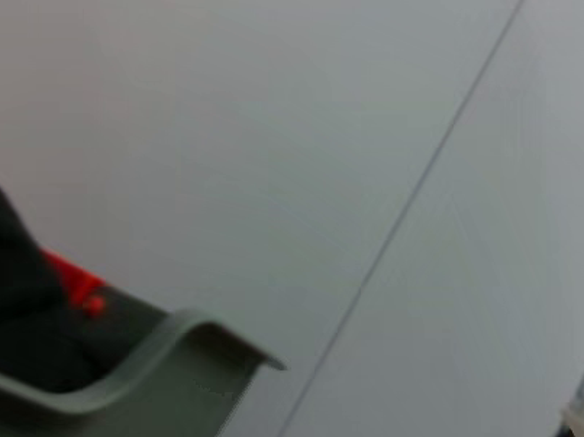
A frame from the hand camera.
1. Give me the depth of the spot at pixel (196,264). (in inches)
Around 21.0 inches
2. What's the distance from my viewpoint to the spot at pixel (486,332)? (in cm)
Around 76.0 centimeters
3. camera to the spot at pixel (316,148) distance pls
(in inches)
Around 22.9 inches
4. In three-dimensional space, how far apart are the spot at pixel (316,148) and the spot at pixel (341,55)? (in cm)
Around 6.2 centimeters
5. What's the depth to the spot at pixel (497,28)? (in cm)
Around 68.4 centimeters
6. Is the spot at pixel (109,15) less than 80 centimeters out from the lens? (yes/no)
Yes
